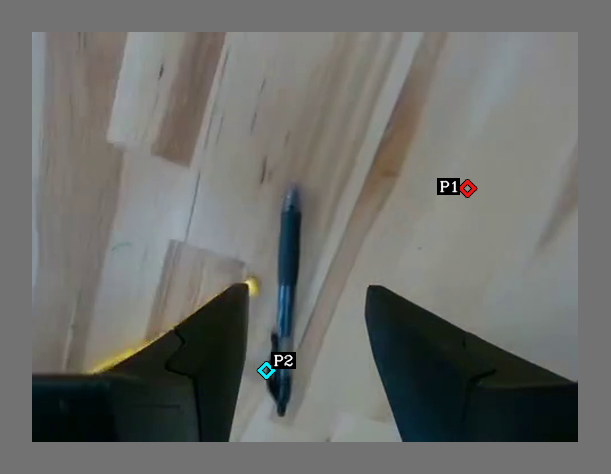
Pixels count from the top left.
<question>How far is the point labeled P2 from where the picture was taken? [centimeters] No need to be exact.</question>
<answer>~22 cm.</answer>
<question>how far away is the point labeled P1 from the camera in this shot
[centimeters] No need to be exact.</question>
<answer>~20 cm.</answer>
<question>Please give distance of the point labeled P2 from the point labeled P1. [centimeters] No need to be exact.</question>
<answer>~15 cm.</answer>
